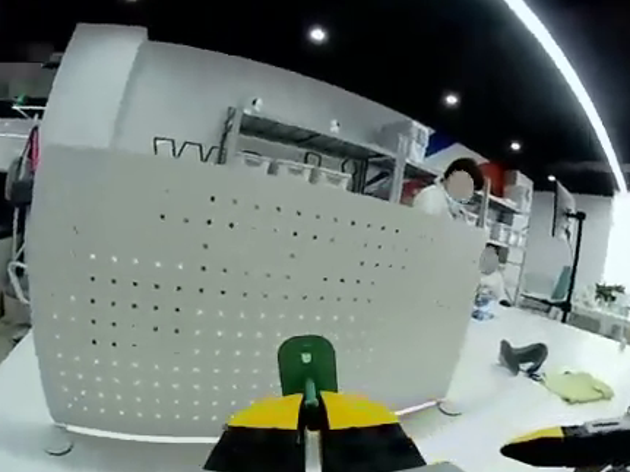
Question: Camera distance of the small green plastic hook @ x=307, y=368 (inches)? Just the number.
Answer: 5

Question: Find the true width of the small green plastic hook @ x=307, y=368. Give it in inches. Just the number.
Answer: 1

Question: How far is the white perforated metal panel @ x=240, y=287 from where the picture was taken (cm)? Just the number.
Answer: 35

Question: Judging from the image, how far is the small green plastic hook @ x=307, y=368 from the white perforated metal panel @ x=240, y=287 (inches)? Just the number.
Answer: 10

